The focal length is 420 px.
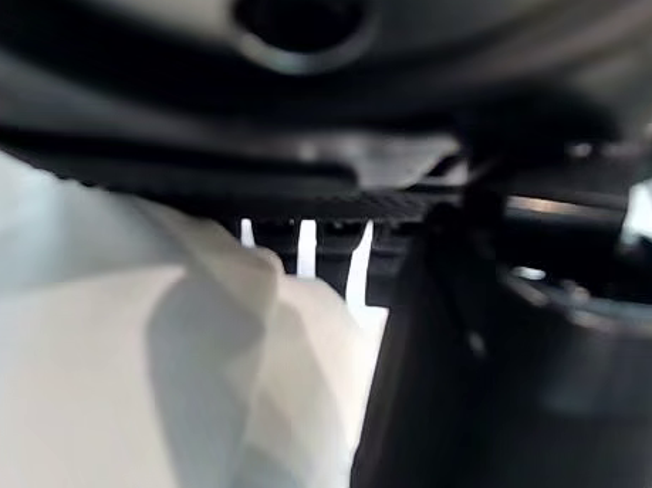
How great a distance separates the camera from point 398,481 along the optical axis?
5.2 centimetres

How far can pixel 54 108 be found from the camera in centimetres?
5.2

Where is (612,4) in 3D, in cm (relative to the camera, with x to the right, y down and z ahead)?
(2.7, -2.3, 4.3)

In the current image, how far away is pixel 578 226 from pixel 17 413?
0.13 metres

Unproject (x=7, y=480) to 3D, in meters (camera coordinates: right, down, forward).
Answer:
(-0.079, 0.059, 0.097)

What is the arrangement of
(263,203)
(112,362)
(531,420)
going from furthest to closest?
(112,362) → (263,203) → (531,420)

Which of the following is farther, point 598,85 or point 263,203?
point 263,203

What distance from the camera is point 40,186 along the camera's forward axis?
0.14m

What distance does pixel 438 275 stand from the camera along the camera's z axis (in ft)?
0.17

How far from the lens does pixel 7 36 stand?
0.150 feet

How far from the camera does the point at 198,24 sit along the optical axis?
4.5cm

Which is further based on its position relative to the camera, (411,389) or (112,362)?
(112,362)

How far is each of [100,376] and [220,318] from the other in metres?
0.04

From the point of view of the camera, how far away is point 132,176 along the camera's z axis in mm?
61

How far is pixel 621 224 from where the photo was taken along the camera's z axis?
53mm

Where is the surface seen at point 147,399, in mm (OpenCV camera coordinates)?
(-50, 44, 114)

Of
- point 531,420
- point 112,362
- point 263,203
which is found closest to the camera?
point 531,420

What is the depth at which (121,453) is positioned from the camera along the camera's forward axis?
107mm

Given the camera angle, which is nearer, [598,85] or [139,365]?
[598,85]

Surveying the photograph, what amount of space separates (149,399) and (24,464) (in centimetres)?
3.3

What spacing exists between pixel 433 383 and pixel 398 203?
0.03 meters
